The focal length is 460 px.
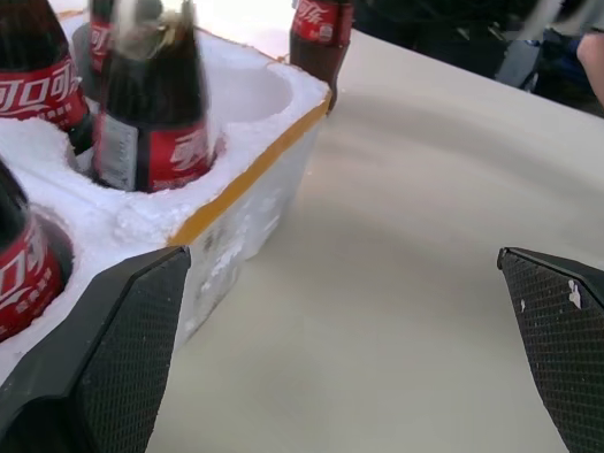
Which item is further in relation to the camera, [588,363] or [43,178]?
[43,178]

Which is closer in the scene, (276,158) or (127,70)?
(127,70)

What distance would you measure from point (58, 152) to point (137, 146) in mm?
42

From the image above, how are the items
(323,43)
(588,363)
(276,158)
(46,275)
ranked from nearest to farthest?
(588,363), (46,275), (276,158), (323,43)

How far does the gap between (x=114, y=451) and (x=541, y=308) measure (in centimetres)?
7.7

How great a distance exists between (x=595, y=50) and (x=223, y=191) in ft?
3.17

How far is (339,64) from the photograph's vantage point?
0.42 meters

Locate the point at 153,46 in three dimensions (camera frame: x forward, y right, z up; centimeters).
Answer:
(16.6, -5.4, 6.6)

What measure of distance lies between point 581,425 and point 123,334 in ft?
0.24

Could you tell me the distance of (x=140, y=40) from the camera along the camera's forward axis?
16.5cm

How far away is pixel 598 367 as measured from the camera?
6.8 centimetres

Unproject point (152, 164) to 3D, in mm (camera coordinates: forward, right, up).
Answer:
(186, -61, 25)

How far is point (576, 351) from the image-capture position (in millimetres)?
74

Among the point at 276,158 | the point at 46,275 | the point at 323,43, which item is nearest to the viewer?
the point at 46,275

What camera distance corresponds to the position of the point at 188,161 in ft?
0.64

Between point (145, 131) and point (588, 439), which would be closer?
point (588, 439)

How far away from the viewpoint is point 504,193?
0.41 meters

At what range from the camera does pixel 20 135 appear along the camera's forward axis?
19.7 cm

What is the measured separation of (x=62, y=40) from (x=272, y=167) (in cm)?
11.7

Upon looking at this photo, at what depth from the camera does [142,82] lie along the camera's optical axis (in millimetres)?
171

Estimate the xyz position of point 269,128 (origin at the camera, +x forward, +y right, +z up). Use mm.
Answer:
(235, -17, 51)

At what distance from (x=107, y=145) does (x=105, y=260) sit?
0.05 metres

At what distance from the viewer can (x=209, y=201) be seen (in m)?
0.19
